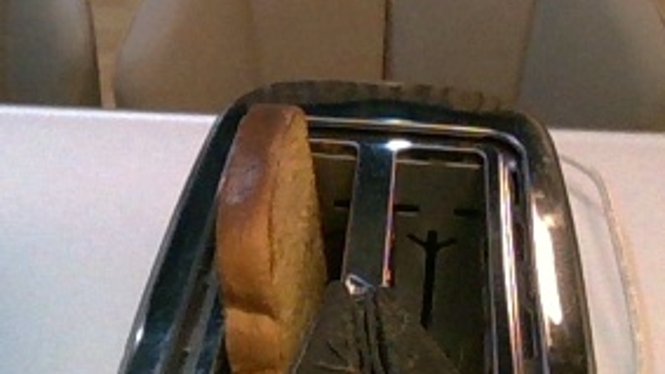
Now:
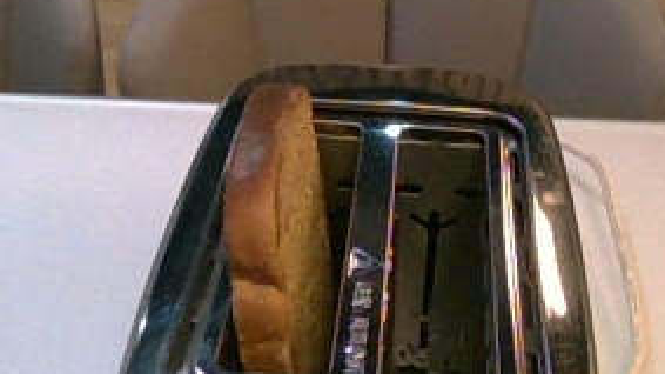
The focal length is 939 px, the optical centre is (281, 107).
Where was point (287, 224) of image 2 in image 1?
[282, 250]
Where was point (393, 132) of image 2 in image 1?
[390, 151]
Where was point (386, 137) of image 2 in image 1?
[383, 156]
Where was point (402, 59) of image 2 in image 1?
[401, 72]
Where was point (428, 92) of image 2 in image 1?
[427, 107]
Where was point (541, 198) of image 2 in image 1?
[541, 220]
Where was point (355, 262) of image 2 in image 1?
[352, 288]
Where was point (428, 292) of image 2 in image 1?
[427, 313]
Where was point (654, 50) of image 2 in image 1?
[655, 59]
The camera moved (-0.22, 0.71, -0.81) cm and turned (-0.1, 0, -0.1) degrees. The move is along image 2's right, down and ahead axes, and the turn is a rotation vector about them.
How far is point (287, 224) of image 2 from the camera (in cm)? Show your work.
In image 1: (282, 250)
Lens distortion: small
Corrected for the turn = (282, 250) rotated by (0.1, 0, 0.1) degrees = (282, 248)
Disparity in y = 248 − 224 = 24 px
Pixels from centre = 248 − 107 = 141 px
Depth = (focal length × move down − pixels from centre × move ahead) ÷ disparity = (939 × 0.71 − 141 × (-0.81)) ÷ 24 = (666.69 − (-114.21)) ÷ 24 = 780.9 ÷ 24 = 32.5 cm
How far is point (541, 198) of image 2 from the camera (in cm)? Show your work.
In image 1: (541, 220)
Lens distortion: small
Corrected for the turn = (541, 220) rotated by (0.1, 0, 0.1) degrees = (541, 219)
Disparity in y = 219 − 198 = 21 px
Pixels from centre = 219 − 107 = 112 px
Depth = (focal length × move down − pixels from centre × move ahead) ÷ disparity = (939 × 0.71 − 112 × (-0.81)) ÷ 21 = (666.69 − (-90.72)) ÷ 21 = 757.41 ÷ 21 = 36.1 cm
